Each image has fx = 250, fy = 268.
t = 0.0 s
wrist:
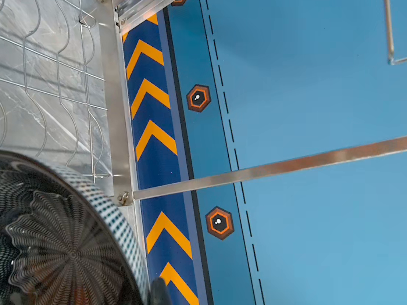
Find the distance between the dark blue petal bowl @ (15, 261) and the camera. Approx. 11.8 cm
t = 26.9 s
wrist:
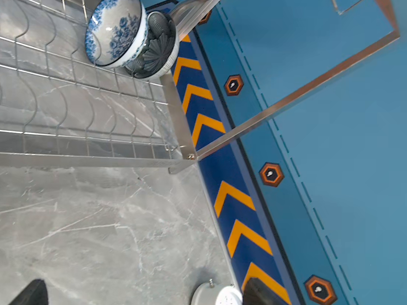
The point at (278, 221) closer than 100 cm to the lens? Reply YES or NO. YES
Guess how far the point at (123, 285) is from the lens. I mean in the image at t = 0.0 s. Approx. 11.3 cm
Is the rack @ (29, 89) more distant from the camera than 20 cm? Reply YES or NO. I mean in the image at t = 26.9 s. YES
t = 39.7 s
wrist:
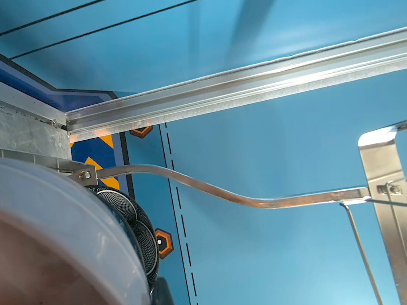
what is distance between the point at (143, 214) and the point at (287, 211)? Approx. 28.1 cm
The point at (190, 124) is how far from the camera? Approx. 43.6 cm
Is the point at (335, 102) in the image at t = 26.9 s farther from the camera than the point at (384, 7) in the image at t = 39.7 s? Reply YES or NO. YES
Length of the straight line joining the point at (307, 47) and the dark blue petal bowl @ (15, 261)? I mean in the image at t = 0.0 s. Approx. 40.3 cm
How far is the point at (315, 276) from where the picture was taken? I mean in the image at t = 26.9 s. Approx. 48.7 cm
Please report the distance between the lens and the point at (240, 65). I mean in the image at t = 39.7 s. Approx. 40.1 cm
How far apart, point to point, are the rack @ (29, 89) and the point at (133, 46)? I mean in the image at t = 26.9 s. Approx. 15.8 cm
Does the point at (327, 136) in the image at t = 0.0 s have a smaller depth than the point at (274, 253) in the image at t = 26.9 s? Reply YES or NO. YES
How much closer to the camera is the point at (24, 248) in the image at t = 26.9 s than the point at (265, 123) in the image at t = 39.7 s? 21.1 cm
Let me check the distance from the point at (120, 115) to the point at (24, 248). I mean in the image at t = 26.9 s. Approx. 25.0 cm
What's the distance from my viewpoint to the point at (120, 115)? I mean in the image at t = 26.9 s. Approx. 41.8 cm
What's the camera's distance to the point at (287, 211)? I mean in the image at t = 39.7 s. Approx. 43.3 cm
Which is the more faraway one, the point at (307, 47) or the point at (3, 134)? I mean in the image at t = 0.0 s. The point at (307, 47)
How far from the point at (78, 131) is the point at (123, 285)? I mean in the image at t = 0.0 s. Approx. 24.7 cm
